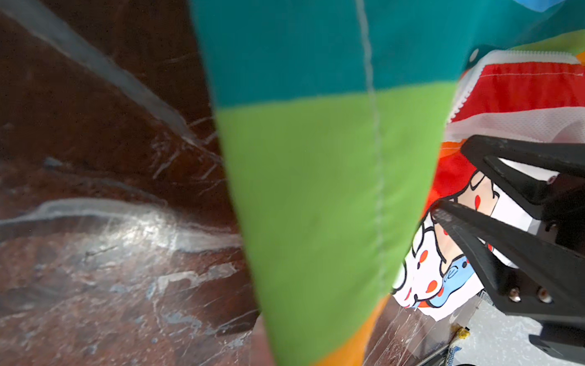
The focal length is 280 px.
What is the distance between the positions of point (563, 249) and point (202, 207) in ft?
0.53

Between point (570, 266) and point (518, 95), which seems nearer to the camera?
point (570, 266)

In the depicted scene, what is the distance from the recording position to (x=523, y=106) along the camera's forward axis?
180mm

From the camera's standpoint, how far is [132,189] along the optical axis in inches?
3.69

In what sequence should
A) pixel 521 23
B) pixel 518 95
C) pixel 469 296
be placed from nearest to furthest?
1. pixel 521 23
2. pixel 518 95
3. pixel 469 296

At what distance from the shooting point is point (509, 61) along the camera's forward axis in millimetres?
169

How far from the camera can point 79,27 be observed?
74mm

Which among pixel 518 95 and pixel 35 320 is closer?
pixel 35 320

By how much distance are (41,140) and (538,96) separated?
0.834ft

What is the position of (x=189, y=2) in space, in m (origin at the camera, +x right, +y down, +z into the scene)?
(-0.028, -0.047, 0.084)

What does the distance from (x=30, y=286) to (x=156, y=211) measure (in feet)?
0.13

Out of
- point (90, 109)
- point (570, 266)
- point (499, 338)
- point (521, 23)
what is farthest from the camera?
point (499, 338)

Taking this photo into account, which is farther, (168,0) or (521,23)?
(521,23)

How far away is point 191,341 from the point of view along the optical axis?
0.13 m

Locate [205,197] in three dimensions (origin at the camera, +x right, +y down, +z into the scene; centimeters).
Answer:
(-3.2, 0.6, 10.9)

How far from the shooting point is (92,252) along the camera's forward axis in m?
0.09

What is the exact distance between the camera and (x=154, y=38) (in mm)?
82

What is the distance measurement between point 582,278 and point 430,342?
463 mm

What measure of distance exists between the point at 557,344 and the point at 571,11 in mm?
178

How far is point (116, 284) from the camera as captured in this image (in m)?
0.10

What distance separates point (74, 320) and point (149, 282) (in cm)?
2.4

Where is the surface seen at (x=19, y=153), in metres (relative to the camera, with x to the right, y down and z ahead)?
(-0.067, -0.006, 0.076)

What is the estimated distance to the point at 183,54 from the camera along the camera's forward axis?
88 mm
